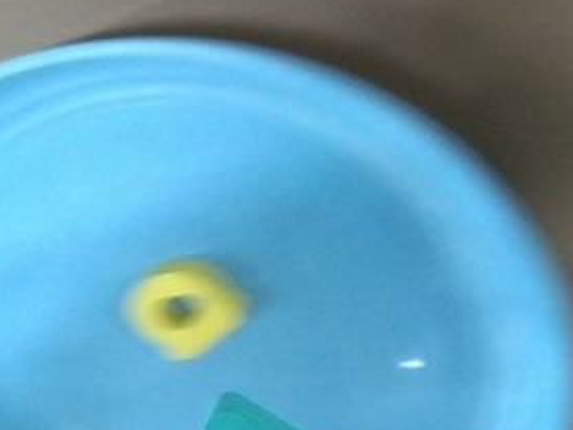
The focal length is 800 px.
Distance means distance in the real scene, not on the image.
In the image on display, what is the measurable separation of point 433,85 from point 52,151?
91 millimetres

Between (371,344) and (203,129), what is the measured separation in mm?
72

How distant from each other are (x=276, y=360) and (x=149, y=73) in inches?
3.37

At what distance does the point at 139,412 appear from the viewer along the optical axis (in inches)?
9.00

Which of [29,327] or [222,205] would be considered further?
[29,327]

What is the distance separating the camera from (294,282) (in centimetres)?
20.5

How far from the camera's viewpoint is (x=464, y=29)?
0.593 ft

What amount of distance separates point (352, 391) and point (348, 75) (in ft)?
0.284

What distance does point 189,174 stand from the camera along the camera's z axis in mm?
194

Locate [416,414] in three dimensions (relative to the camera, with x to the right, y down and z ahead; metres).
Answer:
(0.036, 0.055, 0.219)

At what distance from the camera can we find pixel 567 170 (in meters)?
0.195

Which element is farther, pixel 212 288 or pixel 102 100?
pixel 212 288

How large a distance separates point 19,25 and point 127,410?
0.354 feet

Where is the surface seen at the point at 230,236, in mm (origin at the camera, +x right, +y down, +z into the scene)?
(-14, 5, 201)

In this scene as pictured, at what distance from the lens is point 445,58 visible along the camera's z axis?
184mm

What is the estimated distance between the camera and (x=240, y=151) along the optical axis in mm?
188

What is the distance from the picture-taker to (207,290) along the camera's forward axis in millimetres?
206

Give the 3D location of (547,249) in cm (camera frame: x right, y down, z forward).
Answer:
(6.8, 0.9, 20.5)

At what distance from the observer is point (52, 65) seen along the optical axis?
0.167 meters

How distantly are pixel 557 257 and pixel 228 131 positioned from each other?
0.301 feet
